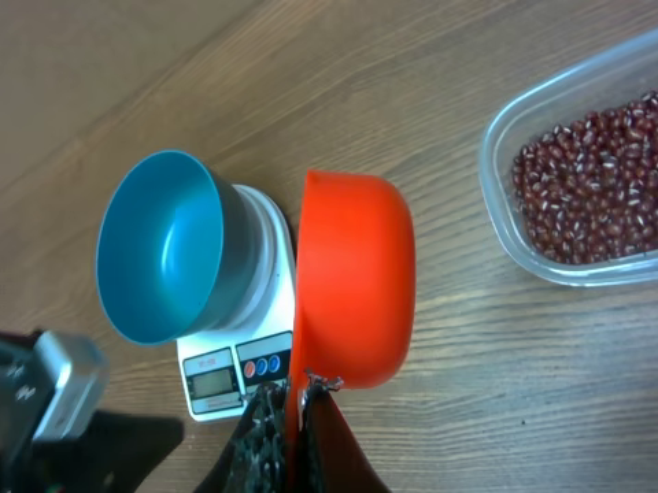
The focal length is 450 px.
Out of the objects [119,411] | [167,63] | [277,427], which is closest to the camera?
[277,427]

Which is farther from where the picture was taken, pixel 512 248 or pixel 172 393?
pixel 172 393

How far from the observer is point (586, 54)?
12.53 inches

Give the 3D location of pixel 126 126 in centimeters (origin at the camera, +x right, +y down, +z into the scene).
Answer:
(-28.0, -16.6, 59.8)

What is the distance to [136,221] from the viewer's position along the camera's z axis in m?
0.425

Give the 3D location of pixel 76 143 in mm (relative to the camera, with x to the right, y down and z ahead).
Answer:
(-391, -160, 662)

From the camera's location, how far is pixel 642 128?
262mm

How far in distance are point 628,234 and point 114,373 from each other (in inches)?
20.98

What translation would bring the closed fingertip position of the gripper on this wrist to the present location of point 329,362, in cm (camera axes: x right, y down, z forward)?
(0.6, -0.9, 0.4)

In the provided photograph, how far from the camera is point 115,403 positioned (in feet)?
1.699

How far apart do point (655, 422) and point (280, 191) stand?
333 millimetres

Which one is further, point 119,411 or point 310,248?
point 119,411

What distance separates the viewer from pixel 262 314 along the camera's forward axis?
395 millimetres

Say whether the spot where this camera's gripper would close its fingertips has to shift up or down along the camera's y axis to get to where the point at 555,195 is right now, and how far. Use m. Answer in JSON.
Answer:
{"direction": "up", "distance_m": 0.065}

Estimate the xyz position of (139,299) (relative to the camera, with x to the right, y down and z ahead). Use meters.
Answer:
(-0.182, 0.051, 0.416)

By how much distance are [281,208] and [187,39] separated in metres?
0.270

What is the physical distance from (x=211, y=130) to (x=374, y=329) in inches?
18.07

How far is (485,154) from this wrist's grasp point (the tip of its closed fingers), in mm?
218

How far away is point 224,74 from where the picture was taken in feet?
1.668

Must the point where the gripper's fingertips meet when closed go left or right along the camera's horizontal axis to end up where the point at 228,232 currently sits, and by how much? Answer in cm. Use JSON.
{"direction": "left", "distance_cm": 7.0}

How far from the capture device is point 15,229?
726mm

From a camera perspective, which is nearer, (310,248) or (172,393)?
(310,248)

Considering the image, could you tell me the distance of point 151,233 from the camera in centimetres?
43.8

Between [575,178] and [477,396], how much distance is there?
0.159 meters

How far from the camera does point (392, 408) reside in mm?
348

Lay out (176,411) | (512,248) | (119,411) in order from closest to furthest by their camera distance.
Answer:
(512,248) < (176,411) < (119,411)

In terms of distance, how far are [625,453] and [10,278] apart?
2.731 ft
